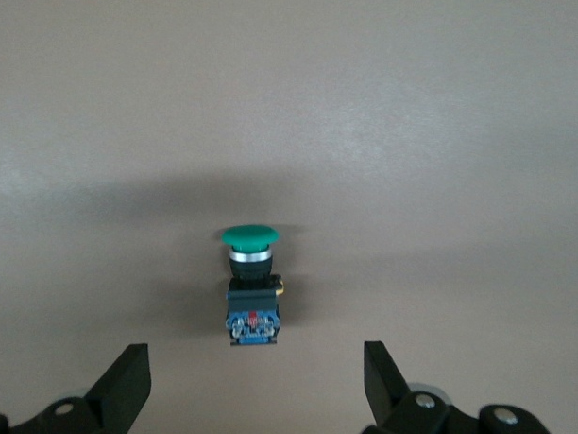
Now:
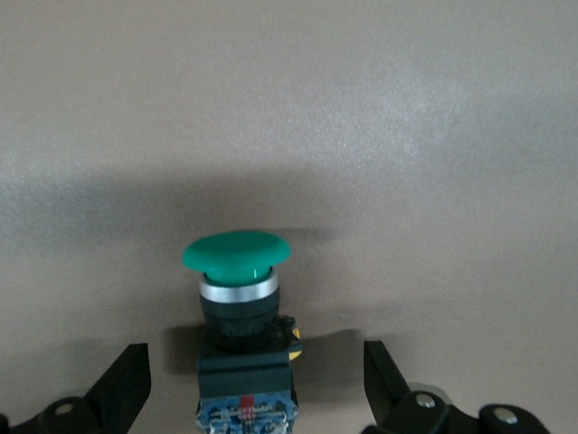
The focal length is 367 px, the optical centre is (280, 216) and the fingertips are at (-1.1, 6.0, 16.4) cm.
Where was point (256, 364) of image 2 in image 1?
[258, 295]
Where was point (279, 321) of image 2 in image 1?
[271, 275]
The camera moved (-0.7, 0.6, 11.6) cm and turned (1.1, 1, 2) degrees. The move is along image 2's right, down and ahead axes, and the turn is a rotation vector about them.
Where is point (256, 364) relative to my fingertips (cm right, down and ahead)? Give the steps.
In image 1: (258, 295)
Lens distortion: small
Corrected for the turn = (258, 295) rotated by (-1.1, -1, -2) degrees = (254, 303)
Disparity in y = 303 - 364 = -61 px
Pixels from centre = 303 - 216 = 87 px
Depth = (focal length * move down - pixels from centre * move ahead) / disparity = (367 * 0.6 - 87 * 11.6) / (-61) = (220.2 - 1009.2) / (-61) = -789 / (-61) = 12.9 cm
Right of the camera = (x - centre x) * depth / focal length = (256 - 280) * 12.9 / 367 = -0.8 cm
Down from the camera = (y - centre y) * depth / focal length = (364 - 216) * 12.9 / 367 = 5.2 cm
From the fingertips = (right, down, depth) - fingertips = (-0.8, 5.2, 12.9) - (-1.1, 6.0, 16.4) = (0.3, -0.8, -3.5) cm
Between the fingers? maybe
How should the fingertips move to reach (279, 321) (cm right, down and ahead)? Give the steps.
In image 1: (271, 275)
Lens distortion: small
Corrected for the turn = (271, 275) rotated by (-1.1, -1, -2) degrees = (267, 283)
Disparity in y = 283 - 321 = -38 px
Pixels from centre = 283 - 216 = 67 px
Depth = (focal length * move down - pixels from centre * move ahead) / disparity = (367 * 0.6 - 67 * 11.6) / (-38) = (220.2 - 777.2) / (-38) = -557 / (-38) = 14.7 cm
Right of the camera = (x - centre x) * depth / focal length = (279 - 280) * 14.7 / 367 = 0.0 cm
Down from the camera = (y - centre y) * depth / focal length = (321 - 216) * 14.7 / 367 = 4.2 cm
From the fingertips = (right, down, depth) - fingertips = (0.0, 4.2, 14.7) - (-1.1, 6.0, 16.4) = (1.1, -1.8, -1.7) cm
Between the fingers? no
